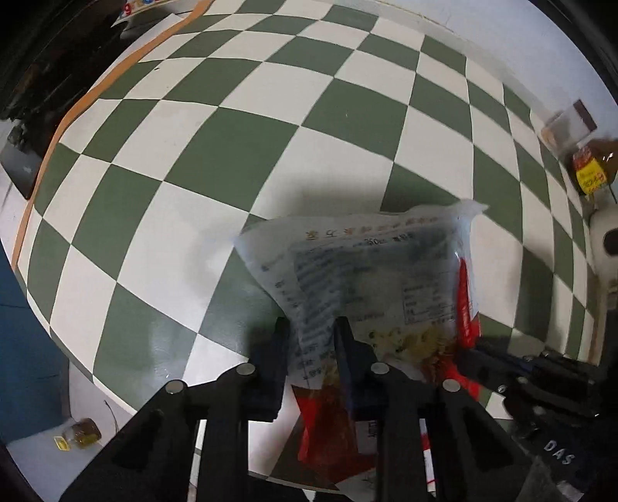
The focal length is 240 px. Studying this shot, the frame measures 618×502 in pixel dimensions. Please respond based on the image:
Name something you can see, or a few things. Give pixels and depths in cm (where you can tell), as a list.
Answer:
- checkered counter [232,128]: 14.5 cm
- yellow label [591,174]
- brown lid [584,116]
- snack bag [371,278]: 12.3 cm
- small jar [79,433]

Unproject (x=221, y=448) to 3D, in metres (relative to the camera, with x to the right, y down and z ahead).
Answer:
(-0.022, 0.046, 0.042)

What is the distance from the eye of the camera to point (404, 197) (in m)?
0.143

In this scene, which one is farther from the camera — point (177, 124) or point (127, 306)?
point (177, 124)

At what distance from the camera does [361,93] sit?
161 millimetres

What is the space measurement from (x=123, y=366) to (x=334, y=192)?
18.2 centimetres

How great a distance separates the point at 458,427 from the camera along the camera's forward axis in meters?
0.046

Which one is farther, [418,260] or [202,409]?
[418,260]

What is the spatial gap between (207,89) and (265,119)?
76 millimetres

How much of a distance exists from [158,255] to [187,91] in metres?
0.155

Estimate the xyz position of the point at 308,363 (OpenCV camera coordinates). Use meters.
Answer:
(-0.001, 0.052, 0.114)

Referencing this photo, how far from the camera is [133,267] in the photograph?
12.2 cm

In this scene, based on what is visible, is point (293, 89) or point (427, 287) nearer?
point (427, 287)

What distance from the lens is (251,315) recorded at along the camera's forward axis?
123 millimetres

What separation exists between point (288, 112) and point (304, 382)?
0.179 metres

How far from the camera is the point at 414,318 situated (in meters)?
0.117

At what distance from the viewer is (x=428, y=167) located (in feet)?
0.493

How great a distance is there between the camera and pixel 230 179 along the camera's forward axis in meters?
0.137
